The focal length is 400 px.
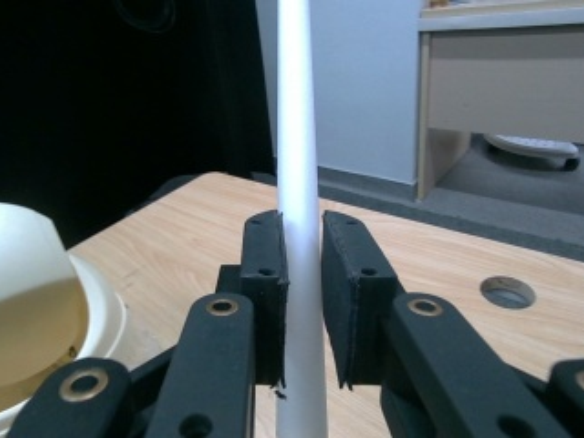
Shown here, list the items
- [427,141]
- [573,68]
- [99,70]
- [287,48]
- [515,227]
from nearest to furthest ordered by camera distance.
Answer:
1. [287,48]
2. [573,68]
3. [99,70]
4. [515,227]
5. [427,141]

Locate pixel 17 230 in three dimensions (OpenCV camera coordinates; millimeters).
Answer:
(-153, 7, 211)

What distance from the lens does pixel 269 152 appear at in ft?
5.913

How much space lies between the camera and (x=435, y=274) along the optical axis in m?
0.450

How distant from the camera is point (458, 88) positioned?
4.631ft

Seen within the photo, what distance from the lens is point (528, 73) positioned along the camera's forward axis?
4.157 ft

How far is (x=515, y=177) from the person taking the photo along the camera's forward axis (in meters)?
1.754

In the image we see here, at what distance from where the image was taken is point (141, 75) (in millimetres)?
1489

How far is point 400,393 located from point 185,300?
426 mm

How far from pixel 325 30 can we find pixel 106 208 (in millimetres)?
1105

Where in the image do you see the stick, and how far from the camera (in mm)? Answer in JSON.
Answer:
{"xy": [300, 183], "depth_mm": 97}

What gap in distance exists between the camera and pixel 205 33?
57.12 inches

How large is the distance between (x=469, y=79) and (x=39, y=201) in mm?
1533

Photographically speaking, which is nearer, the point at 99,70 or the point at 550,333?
the point at 550,333

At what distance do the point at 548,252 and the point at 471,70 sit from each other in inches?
25.61

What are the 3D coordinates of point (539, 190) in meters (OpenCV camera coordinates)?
(0.990, -0.114, 1.648)

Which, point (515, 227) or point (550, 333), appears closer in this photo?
point (550, 333)

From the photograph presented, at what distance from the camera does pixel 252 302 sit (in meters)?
0.071
